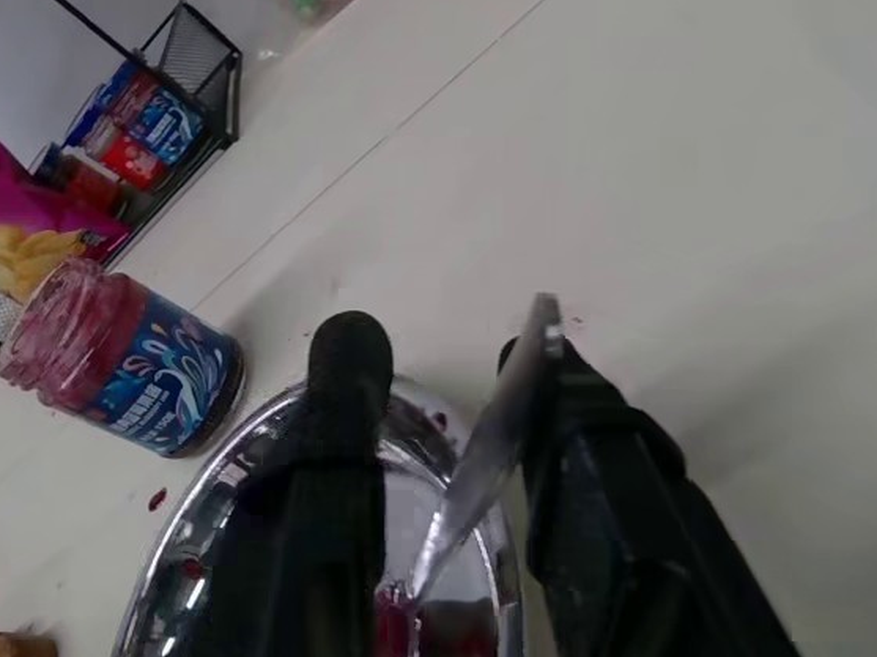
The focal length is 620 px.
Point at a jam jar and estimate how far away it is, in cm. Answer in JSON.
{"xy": [111, 353], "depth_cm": 23.5}
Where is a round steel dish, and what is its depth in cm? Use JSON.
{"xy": [425, 435], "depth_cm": 14.7}
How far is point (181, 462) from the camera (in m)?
0.286
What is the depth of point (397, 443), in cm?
15.8
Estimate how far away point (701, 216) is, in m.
0.164
